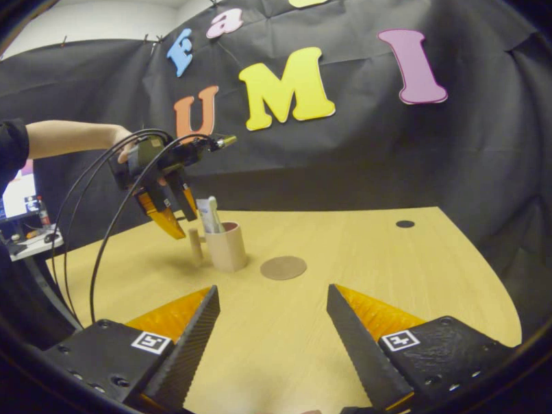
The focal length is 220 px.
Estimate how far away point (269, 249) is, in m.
0.52
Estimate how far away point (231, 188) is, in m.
0.92
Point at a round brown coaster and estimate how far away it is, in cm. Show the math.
Position in the image: (285, 266)
Endpoints: (260, 270), (306, 265)
Apparent size = sqrt((306 - 260)**2 + (270 - 265)**2) = 46 px
True size ~ 9.2 cm
Depth = focal length * true size / apparent size = 220 * 9.2 / 46 = 44.0 cm
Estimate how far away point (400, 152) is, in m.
0.58
